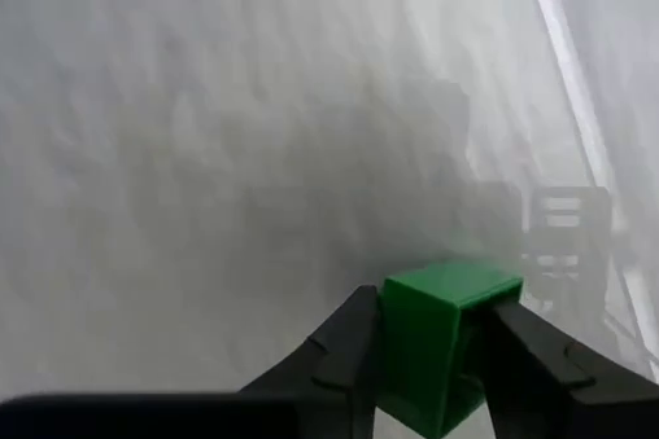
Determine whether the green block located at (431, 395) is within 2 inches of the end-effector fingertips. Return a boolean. True
